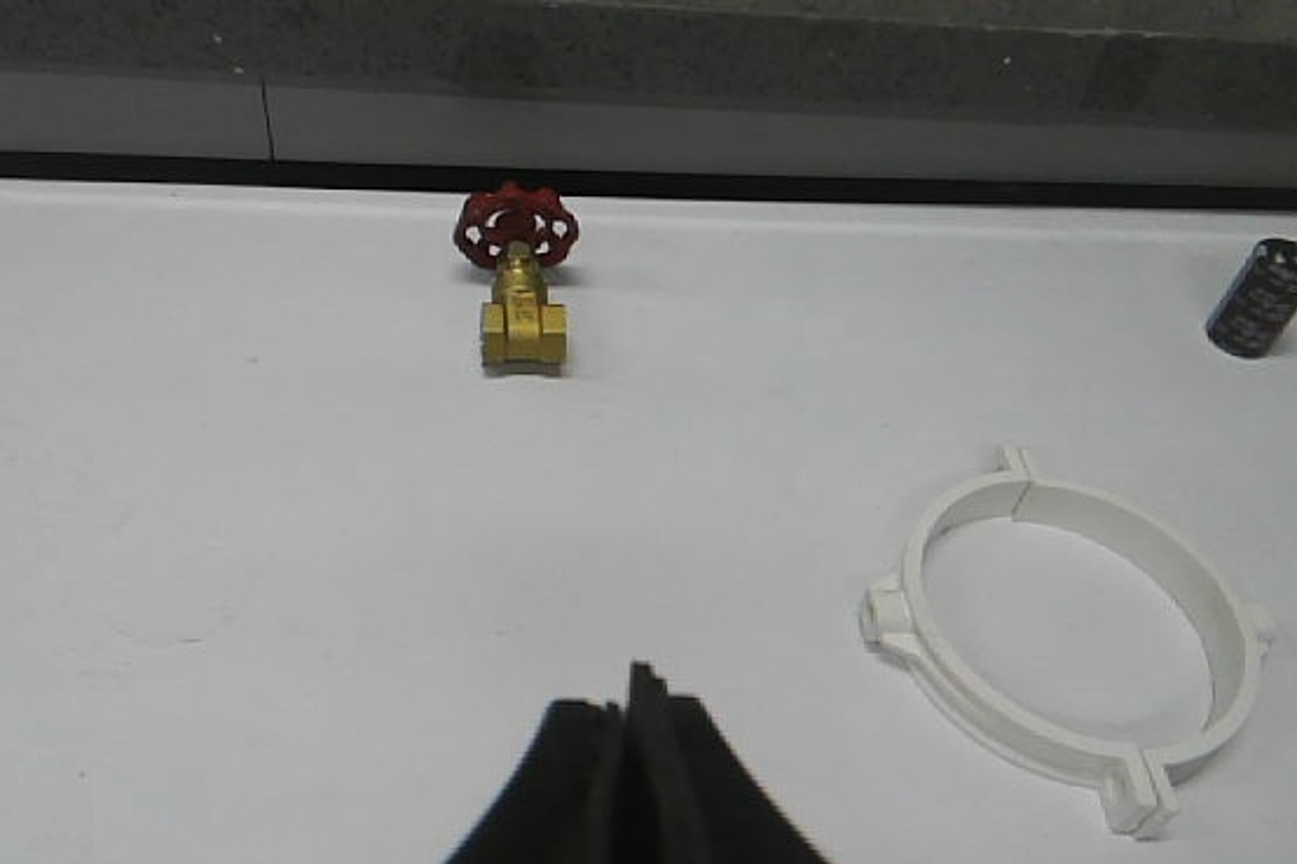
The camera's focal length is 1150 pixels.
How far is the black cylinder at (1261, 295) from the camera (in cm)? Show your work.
Real size ≈ 2.8 cm
Opposite edges: (1236, 277), (1291, 317)
Size in the image = √((1291 − 1236)² + (317 − 277)²) = 68 px
Depth = focal length × real size / size in the image = 1150 × 2.8 / 68 = 47.4 cm
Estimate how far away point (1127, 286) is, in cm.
54.4
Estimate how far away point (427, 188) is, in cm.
54.7
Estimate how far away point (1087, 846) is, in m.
0.357
